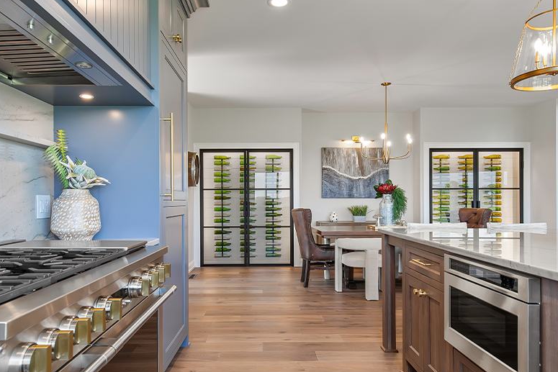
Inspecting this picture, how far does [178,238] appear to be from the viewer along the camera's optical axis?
2774mm

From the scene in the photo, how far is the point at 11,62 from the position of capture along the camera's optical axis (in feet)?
5.36

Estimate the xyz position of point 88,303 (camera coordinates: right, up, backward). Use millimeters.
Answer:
(-502, -310, -1097)

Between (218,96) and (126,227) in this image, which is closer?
(126,227)

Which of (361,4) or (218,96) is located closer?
(361,4)

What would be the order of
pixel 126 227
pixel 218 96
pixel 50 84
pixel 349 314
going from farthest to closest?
pixel 218 96 > pixel 349 314 > pixel 126 227 > pixel 50 84

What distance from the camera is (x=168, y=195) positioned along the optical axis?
249cm

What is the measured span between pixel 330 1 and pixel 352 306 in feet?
9.40

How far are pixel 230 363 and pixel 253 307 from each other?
1.47 m

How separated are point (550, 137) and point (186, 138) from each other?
5.72 meters

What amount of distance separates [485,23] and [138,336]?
363 centimetres

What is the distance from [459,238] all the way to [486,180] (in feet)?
17.7

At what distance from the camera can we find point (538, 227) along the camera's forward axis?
9.46 ft

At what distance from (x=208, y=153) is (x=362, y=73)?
3.00 m

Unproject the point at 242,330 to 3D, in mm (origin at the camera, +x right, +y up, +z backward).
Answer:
(-303, -1179, -3435)

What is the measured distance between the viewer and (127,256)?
5.19ft

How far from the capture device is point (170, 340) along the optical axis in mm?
2517

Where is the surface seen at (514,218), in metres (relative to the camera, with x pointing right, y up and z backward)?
(3.85, -0.54, -7.11)

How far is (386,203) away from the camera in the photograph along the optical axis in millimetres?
3505

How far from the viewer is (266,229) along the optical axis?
7071mm

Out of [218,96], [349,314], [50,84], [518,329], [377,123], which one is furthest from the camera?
[377,123]

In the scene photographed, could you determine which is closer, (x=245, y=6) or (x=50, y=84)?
(x=50, y=84)

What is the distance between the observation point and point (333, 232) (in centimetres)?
519
